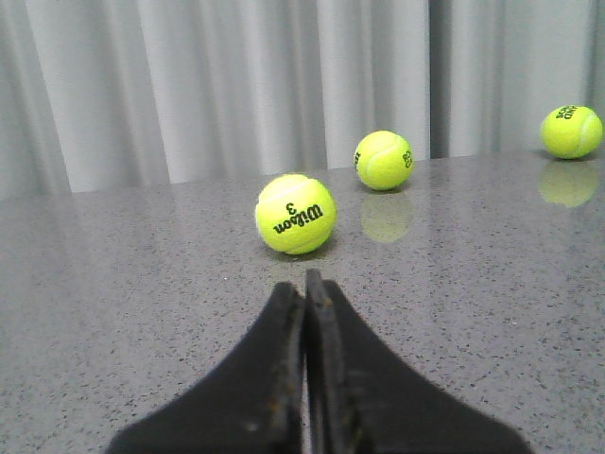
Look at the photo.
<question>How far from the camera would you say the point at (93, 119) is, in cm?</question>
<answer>About 65.3cm.</answer>
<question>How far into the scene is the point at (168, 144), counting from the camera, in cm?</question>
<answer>The depth is 65.7cm.</answer>
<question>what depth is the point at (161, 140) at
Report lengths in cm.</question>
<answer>Somewhere near 66.7cm.</answer>
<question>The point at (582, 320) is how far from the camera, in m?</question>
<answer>0.274m or so.</answer>
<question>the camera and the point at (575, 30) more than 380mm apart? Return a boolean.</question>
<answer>True</answer>
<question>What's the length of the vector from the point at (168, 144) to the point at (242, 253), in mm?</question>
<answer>roughly 305mm</answer>
